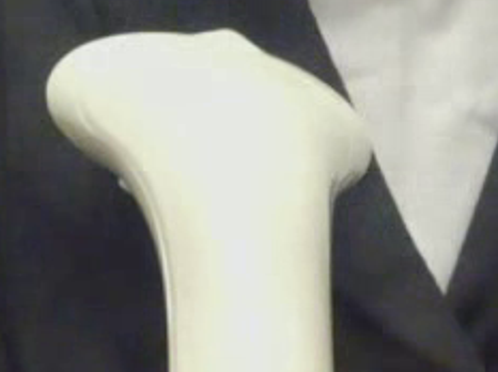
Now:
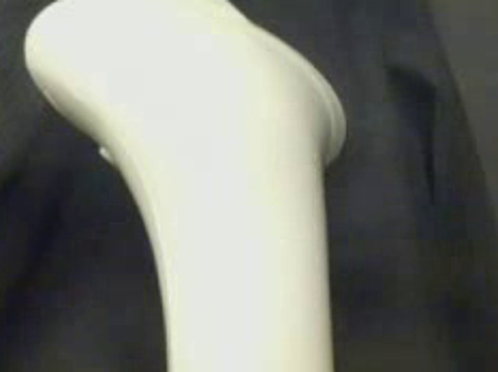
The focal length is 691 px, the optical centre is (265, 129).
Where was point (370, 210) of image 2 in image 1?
out of view
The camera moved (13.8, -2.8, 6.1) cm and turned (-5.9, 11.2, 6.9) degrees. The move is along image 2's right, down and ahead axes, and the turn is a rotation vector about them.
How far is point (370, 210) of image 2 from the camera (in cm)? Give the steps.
In image 1: out of view, so can't triangulate
Depth by eye ≈ 25.4 cm
